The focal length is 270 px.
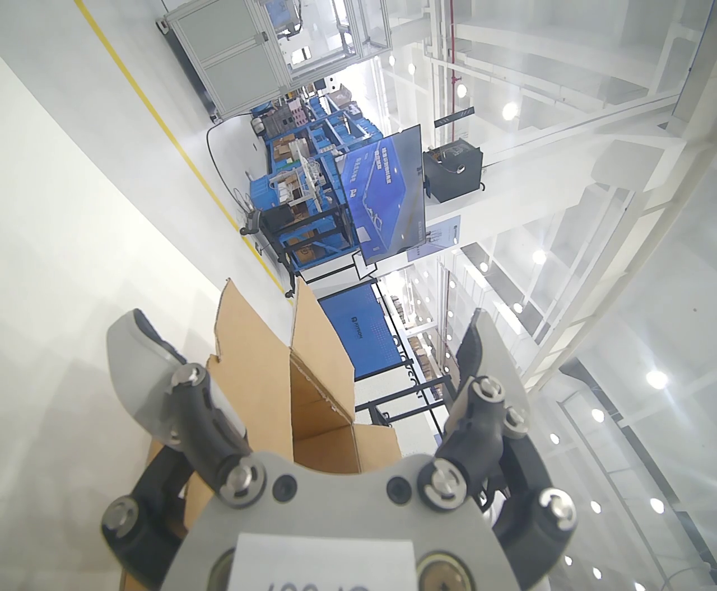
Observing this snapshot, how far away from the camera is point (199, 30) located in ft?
7.230

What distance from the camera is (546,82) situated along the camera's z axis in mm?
3529

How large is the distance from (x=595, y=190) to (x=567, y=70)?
1.739 meters

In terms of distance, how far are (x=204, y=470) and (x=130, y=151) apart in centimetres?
189.7

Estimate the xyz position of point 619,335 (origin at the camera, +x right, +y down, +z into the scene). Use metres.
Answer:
(4.537, 0.576, 4.117)

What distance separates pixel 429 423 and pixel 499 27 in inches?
217.67

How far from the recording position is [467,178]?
347.2cm

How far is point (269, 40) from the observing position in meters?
2.404

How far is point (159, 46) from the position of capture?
2.023 meters

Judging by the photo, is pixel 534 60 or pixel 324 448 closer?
pixel 324 448

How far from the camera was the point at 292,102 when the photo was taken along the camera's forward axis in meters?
4.313

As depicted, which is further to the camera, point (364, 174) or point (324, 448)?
point (364, 174)

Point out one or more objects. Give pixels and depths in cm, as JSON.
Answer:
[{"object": "box", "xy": [321, 359], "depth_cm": 38.8}]

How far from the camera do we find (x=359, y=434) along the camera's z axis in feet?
1.707

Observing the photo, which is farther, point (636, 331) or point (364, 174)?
point (636, 331)

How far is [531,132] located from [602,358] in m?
3.915

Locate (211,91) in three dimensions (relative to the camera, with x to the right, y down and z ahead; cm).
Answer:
(-132.3, -210.8, 258.4)

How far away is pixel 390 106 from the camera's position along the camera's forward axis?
17.516ft
